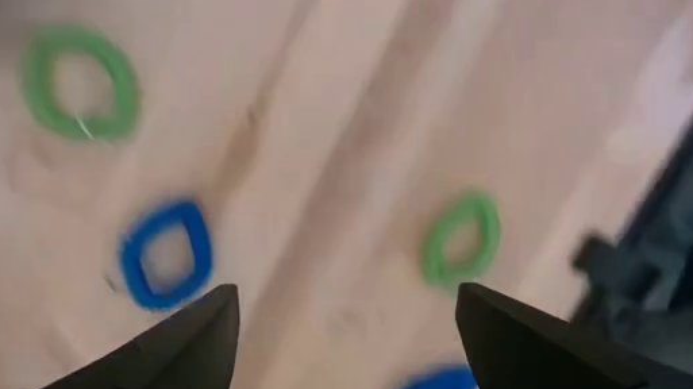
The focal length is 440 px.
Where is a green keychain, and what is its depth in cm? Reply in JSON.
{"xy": [61, 39], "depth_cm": 20.2}
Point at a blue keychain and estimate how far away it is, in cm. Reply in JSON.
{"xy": [181, 212], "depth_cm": 22.7}
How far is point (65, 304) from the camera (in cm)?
23.2
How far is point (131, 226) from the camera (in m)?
0.23
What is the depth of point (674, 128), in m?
0.26
